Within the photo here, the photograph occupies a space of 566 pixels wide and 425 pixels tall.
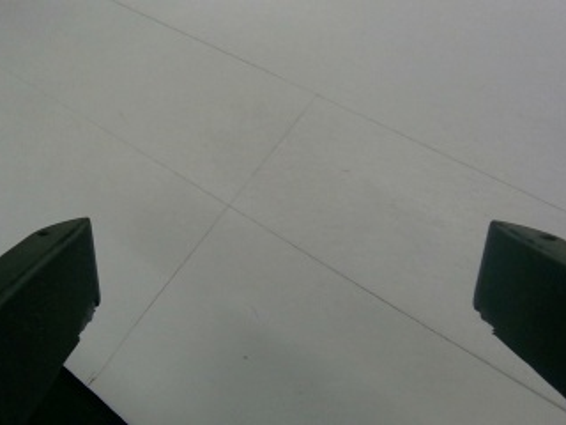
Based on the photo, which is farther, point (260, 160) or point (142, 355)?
point (260, 160)

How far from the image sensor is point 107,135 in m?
0.225

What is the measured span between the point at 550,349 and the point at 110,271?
17.9cm

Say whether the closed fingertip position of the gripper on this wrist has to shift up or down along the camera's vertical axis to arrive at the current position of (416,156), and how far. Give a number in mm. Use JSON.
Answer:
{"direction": "up", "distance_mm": 38}

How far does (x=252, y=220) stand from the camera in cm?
20.5

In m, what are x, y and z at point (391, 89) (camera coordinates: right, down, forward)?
(0.067, -0.077, 0.245)

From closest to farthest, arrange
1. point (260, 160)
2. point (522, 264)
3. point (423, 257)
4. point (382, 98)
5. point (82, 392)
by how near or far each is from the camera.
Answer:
1. point (522, 264)
2. point (82, 392)
3. point (423, 257)
4. point (260, 160)
5. point (382, 98)

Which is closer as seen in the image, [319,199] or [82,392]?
[82,392]

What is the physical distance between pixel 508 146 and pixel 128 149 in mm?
219

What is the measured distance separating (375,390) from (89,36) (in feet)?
0.938

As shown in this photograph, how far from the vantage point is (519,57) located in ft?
0.847

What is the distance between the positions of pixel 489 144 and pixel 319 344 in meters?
0.149

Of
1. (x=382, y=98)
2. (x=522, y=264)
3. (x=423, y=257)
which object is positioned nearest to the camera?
(x=522, y=264)

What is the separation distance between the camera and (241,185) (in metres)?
0.213

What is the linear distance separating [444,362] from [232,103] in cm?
18.0

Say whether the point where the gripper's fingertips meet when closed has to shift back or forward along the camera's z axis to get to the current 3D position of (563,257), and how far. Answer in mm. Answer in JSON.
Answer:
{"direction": "back", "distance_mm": 37}

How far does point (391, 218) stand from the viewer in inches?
8.16

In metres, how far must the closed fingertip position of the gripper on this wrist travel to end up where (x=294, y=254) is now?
0.086

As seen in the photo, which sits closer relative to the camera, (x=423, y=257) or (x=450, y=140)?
(x=423, y=257)

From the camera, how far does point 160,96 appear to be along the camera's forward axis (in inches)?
9.42

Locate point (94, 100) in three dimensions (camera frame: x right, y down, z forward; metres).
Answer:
(-0.121, -0.072, 0.237)

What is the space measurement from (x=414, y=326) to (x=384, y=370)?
25mm

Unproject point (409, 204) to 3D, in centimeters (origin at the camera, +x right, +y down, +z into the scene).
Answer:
(6.7, -0.4, 21.1)

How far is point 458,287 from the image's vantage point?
19.3 cm

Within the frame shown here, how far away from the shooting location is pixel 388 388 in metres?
0.173

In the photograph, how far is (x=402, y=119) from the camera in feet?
0.771

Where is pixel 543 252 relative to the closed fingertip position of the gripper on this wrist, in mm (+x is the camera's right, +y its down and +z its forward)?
(51, 1, -34)
